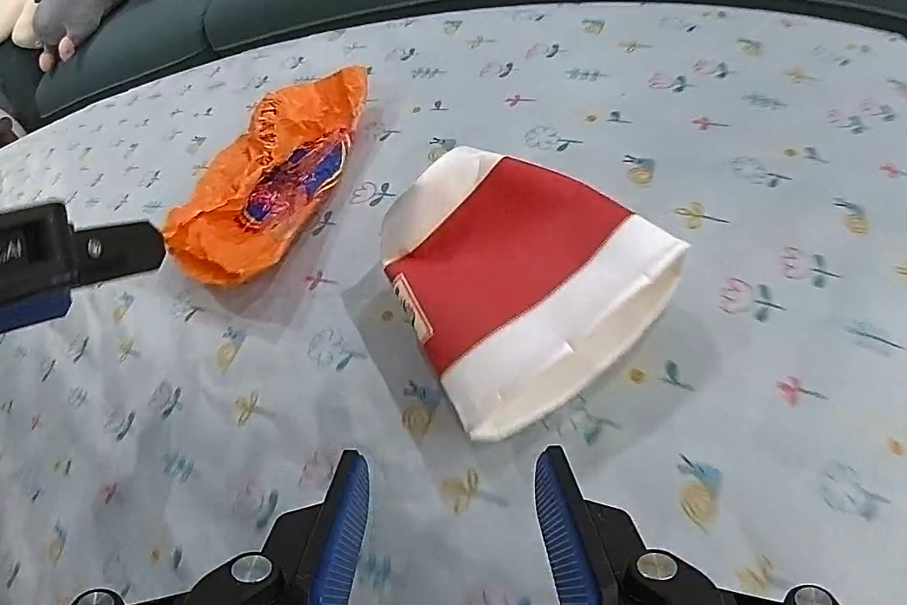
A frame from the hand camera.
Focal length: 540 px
<question>Is the gripper opening of 60 mm too narrow to fit around the red-and-white paper cup? Return JSON.</question>
<answer>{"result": true}</answer>
<question>Which way along the image's horizontal axis does the red-and-white paper cup need to go to meet the orange wrapper? Reply with left or right. Return JSON.</question>
<answer>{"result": "left"}</answer>
<question>The orange wrapper is fixed in place. Closer to the camera or farther from it: which way does the red-and-white paper cup have to go to reach it? Return JSON.</question>
<answer>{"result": "farther"}</answer>
